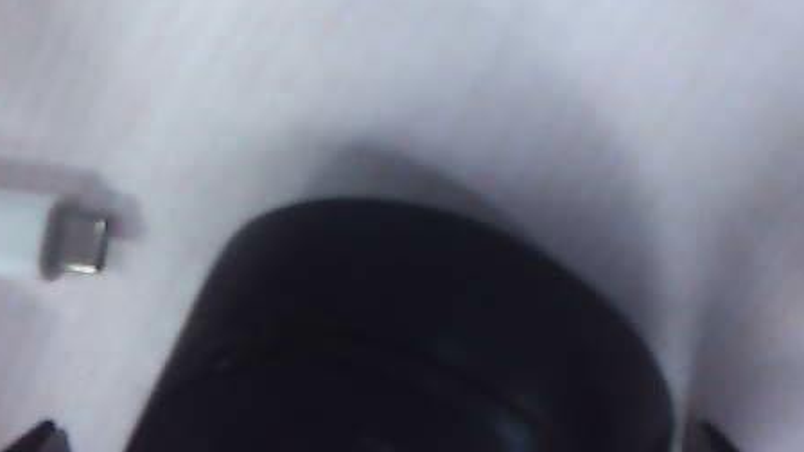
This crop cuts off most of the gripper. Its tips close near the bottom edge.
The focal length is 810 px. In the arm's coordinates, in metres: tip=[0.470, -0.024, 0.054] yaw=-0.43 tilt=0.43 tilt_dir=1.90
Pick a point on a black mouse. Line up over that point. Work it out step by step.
Black mouse: at (393, 384)
Spot straight below the gripper: (373, 436)
Offset right in the image ~ 0.007 m
Offset up in the image ~ 0.014 m
Image right, in the arm's axes = (cos(yaw), sin(yaw)) = (cos(-0.43), sin(-0.43)) = (0.909, -0.417)
Image up, in the arm's axes = (-sin(yaw), cos(yaw)) = (0.417, 0.909)
Move = offset right * image right + offset up * image up = 0.007 * (0.909, -0.417) + 0.014 * (0.417, 0.909) = (0.012, 0.010) m
New position = tip + move = (0.470, -0.024) + (0.012, 0.010) = (0.482, -0.014) m
Length of the move = sqrt(0.012**2 + 0.010**2) = 0.016 m
Lined up before the move (within 0.02 m)? 0.016 < 0.02, so yes
